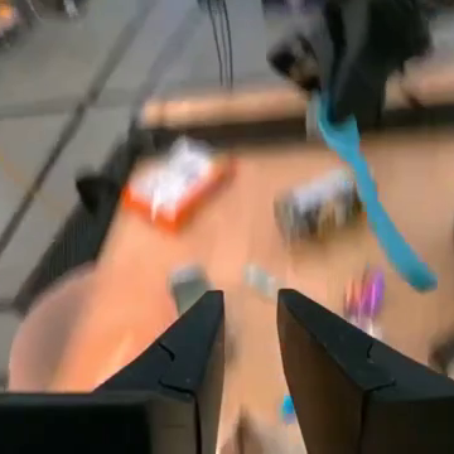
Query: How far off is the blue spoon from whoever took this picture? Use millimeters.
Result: 256 millimeters
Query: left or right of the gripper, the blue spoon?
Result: right
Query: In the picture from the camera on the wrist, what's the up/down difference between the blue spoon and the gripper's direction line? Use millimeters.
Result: 25 millimeters up
